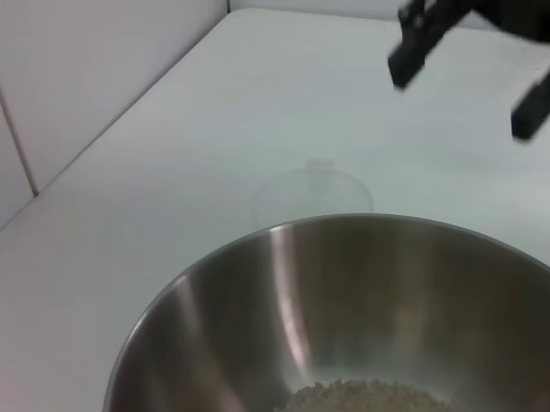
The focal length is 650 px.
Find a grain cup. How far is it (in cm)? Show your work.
Location: (312, 193)
Endpoints: (253, 199), (362, 183)
Size in the image = √((362 - 253)² + (199 - 183)²) = 110 px
True size ≈ 8.6 cm
Distance from the camera = focal length · true size / size in the image = 650 · 8.6 / 110 = 50.8 cm
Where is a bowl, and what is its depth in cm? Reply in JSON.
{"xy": [293, 300], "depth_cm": 35.3}
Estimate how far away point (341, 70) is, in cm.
64.8
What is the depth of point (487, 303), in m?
0.34
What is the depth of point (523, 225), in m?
0.46
